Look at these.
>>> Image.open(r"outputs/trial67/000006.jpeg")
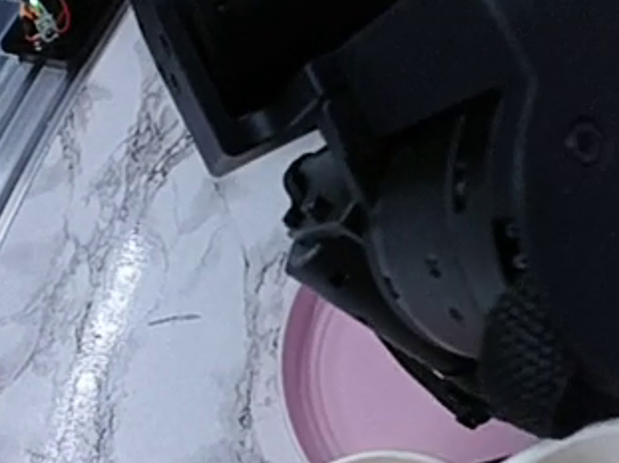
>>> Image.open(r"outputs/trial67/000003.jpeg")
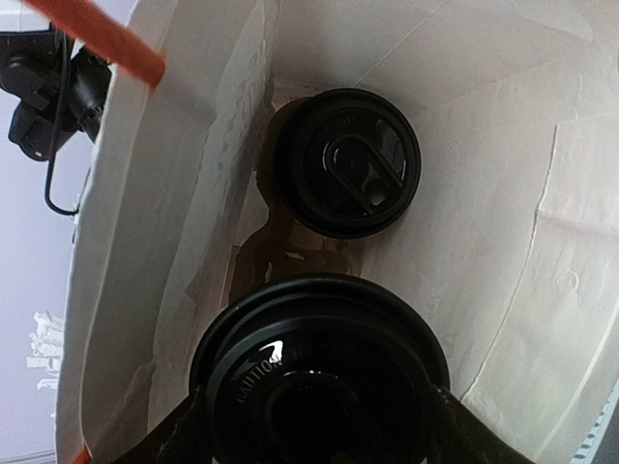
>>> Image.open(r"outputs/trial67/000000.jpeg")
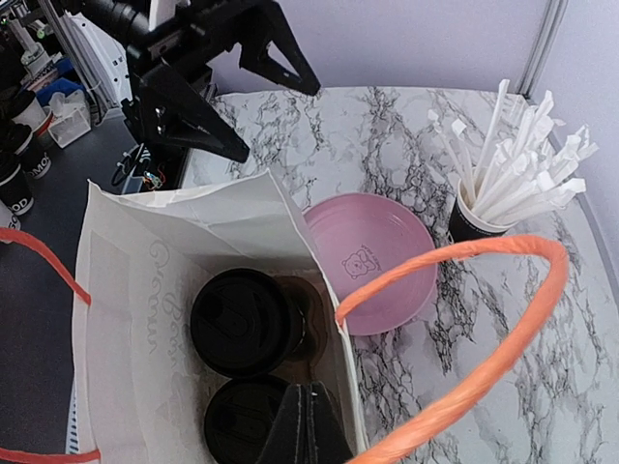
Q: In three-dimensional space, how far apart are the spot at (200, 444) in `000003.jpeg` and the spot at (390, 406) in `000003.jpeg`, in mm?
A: 57
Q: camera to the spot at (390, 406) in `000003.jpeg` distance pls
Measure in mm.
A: 83
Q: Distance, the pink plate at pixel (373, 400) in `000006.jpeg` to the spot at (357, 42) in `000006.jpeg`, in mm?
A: 265
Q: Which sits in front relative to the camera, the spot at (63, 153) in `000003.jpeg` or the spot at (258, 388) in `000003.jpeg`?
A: spot at (258, 388) in `000003.jpeg`
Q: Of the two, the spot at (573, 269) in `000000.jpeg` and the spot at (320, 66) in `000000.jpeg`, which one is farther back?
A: spot at (320, 66) in `000000.jpeg`
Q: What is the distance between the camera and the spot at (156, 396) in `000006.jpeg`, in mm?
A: 353
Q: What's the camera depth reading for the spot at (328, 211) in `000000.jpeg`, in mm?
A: 465
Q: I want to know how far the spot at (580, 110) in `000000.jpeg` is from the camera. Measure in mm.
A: 453
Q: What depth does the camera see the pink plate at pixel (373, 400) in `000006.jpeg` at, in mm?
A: 349
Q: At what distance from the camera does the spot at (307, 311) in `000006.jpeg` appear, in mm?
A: 359
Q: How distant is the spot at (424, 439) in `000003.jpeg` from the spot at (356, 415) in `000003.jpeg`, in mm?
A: 23
